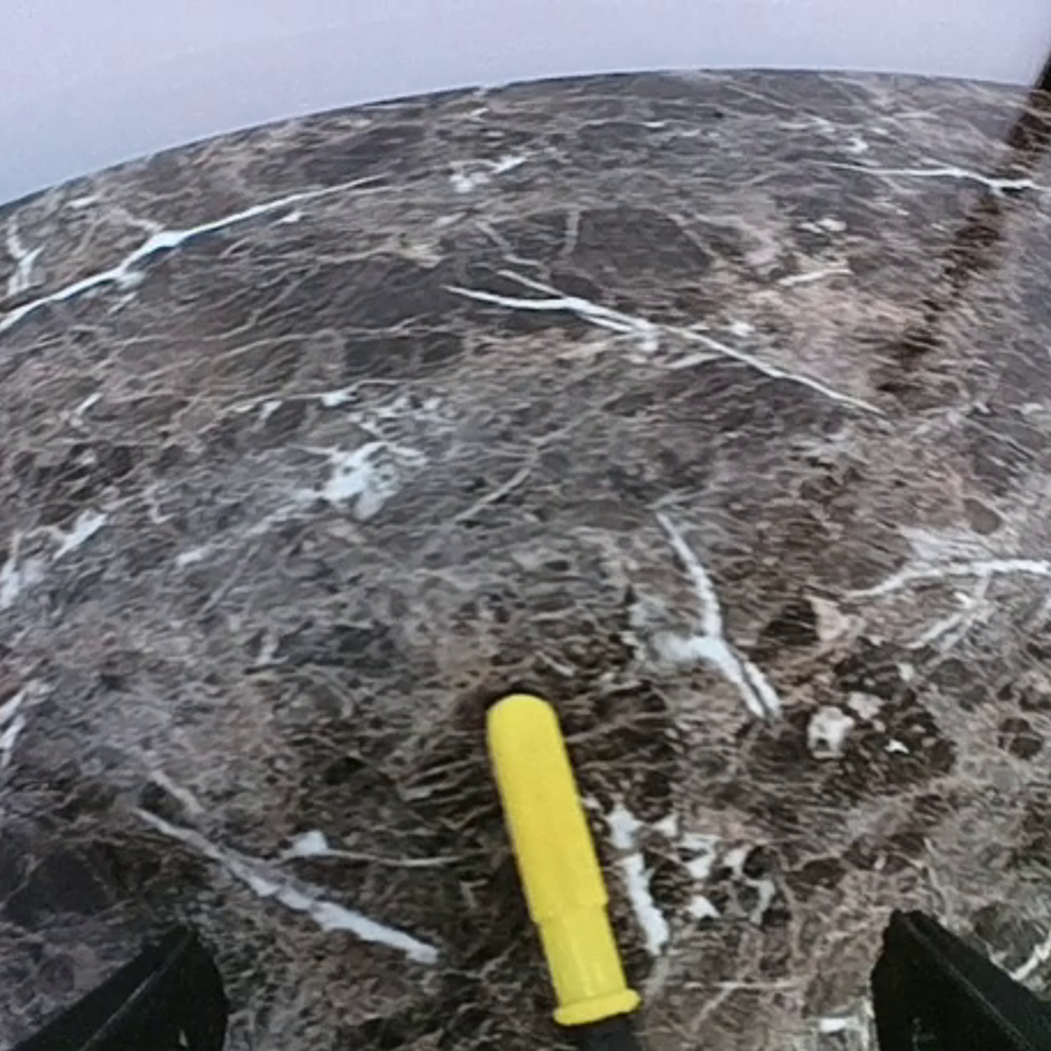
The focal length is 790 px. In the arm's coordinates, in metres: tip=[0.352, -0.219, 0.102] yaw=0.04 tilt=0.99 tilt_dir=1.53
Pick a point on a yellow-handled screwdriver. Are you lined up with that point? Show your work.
Yellow-handled screwdriver: at (558, 888)
Spot straight below the gripper: (504, 990)
Gap right in the picture ≈ 0.012 m
Gap up in the picture ≈ 0.024 m
Picture right, in the arm's axes = (cos(yaw), sin(yaw)) = (cos(0.04), sin(0.04)) = (0.999, 0.040)
Picture up, in the arm's axes = (-sin(yaw), cos(yaw)) = (-0.040, 0.999)
Move = gap right · picture right + gap up · picture up = 0.012 · (0.999, 0.040) + 0.024 · (-0.040, 0.999) = (0.011, 0.024) m
Goal = tip + move = (0.352, -0.219) + (0.011, 0.024) = (0.363, -0.195) m
Length of the move = √(0.011² + 0.024²) = 0.026 m
Lined up (within 0.02 m)? 0.026 ≥ 0.02, so no
